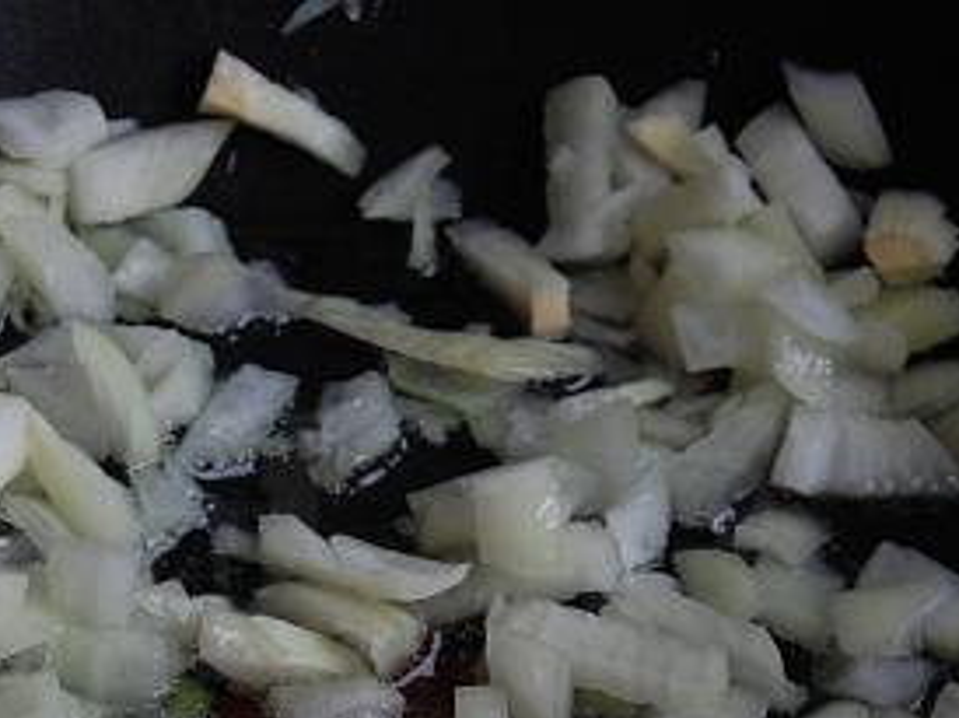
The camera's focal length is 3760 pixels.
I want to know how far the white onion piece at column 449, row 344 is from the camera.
roughly 37.6 centimetres
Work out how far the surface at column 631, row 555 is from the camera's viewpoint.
roughly 36.5 centimetres
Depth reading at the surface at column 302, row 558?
roughly 35.6 centimetres
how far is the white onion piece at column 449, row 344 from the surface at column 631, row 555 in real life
roughly 3.0 centimetres
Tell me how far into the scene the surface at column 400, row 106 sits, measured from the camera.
roughly 39.6 centimetres
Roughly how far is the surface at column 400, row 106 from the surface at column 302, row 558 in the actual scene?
roughly 6.4 centimetres
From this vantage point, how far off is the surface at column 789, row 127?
roughly 39.1 centimetres
